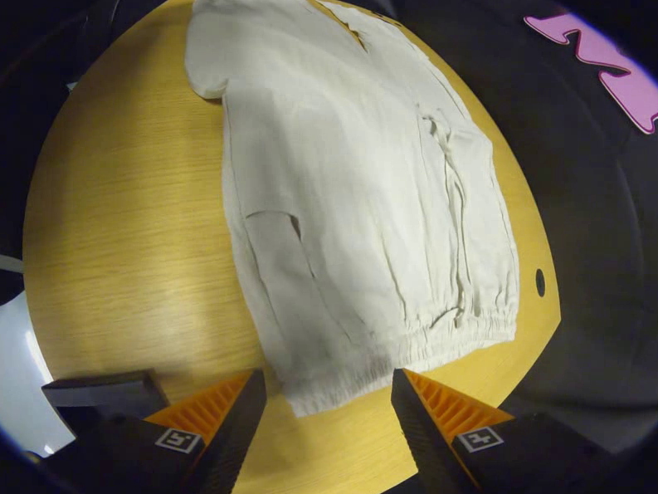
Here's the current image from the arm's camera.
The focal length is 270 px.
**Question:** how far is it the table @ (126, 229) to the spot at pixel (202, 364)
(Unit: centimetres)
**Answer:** Roughly 9.1 centimeters

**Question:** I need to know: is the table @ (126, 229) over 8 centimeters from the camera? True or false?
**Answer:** True

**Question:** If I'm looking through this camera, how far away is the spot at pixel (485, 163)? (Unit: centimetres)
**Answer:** Roughly 32.7 centimeters

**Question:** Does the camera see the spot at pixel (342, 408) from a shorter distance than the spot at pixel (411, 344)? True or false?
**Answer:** True

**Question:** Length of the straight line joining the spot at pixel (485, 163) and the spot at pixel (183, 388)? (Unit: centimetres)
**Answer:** Roughly 44.3 centimeters

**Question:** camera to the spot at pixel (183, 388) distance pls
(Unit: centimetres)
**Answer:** Roughly 10.5 centimeters

